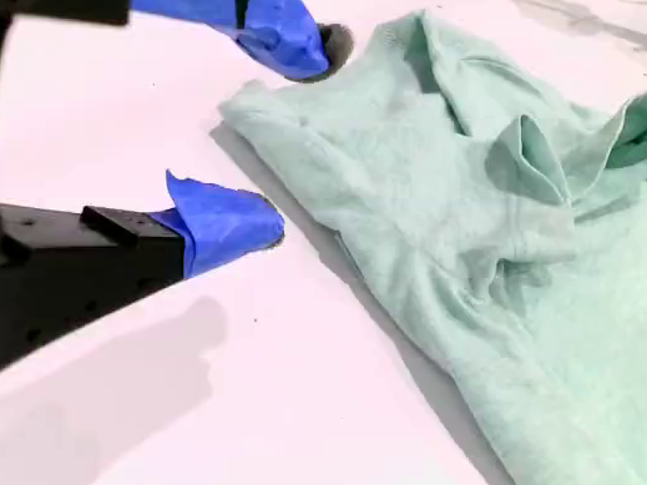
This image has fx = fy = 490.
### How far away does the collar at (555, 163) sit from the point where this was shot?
0.162 m.

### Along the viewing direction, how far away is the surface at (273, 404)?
0.117 m.

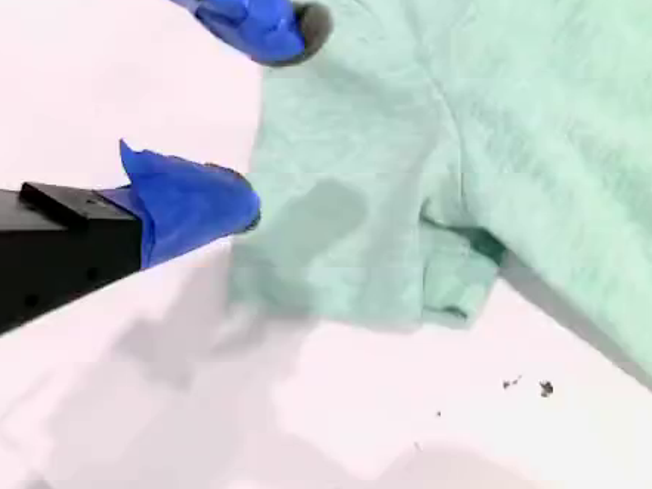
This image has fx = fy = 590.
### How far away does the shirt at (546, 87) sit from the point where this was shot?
0.146 m.

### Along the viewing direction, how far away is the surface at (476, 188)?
0.146 m.

